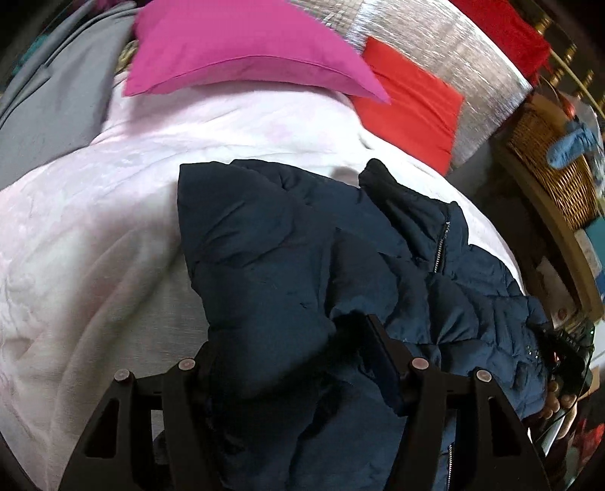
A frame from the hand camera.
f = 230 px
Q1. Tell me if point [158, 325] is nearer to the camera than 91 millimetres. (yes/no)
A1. No

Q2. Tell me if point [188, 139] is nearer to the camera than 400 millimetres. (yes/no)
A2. Yes

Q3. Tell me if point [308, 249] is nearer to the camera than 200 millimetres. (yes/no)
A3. Yes

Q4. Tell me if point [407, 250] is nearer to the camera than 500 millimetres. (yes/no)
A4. Yes

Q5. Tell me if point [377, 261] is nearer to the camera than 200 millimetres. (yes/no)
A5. Yes

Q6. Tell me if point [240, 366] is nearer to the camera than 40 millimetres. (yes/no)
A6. No

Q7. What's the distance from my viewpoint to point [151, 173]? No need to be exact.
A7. 181 millimetres

